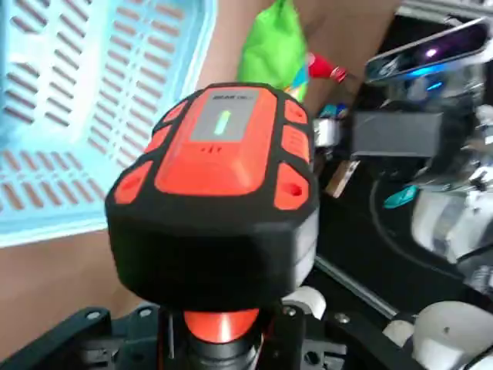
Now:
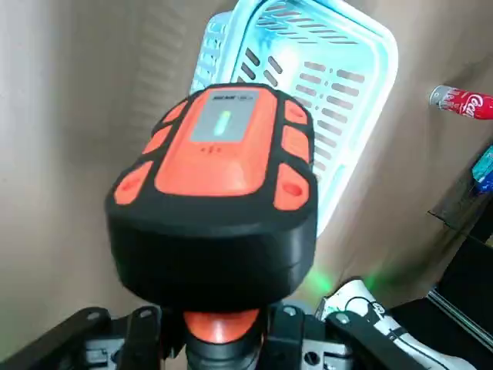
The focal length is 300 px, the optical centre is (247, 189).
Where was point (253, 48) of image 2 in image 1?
out of view
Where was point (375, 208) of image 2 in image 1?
hidden
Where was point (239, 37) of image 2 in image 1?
out of view
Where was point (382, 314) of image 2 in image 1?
hidden
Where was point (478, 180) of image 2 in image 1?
hidden
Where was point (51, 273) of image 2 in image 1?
out of view
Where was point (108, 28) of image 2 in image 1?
out of view
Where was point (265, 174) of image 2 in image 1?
moved
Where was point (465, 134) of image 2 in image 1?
[306, 93]
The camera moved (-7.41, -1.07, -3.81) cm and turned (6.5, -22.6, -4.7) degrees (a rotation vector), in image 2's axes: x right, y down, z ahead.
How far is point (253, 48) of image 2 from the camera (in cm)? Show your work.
In image 1: out of view, so can't triangulate
Depth by eye ≈ 46.1 cm
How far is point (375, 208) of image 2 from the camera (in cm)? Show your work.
In image 1: hidden, so can't triangulate
Depth by eye ≈ 82.9 cm
